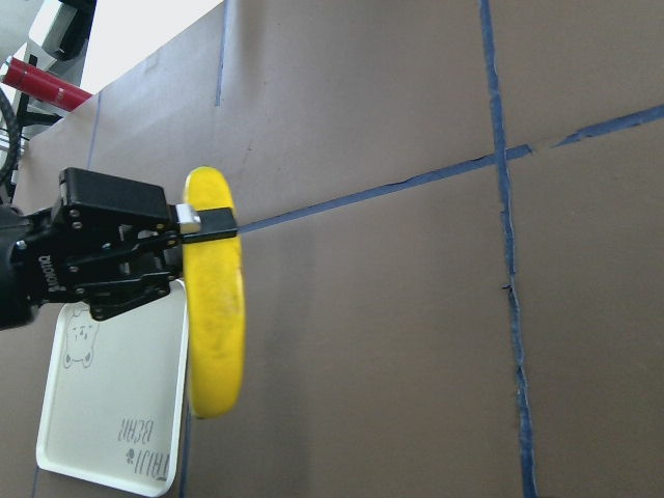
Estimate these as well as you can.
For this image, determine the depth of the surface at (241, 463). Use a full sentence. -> Relative to the camera, the surface at (241, 463) sits at a depth of 0.51 meters.
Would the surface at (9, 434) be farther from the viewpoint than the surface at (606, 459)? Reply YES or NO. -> YES
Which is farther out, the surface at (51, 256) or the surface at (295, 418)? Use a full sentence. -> When the surface at (51, 256) and the surface at (295, 418) are compared by camera distance, the farther is the surface at (295, 418).
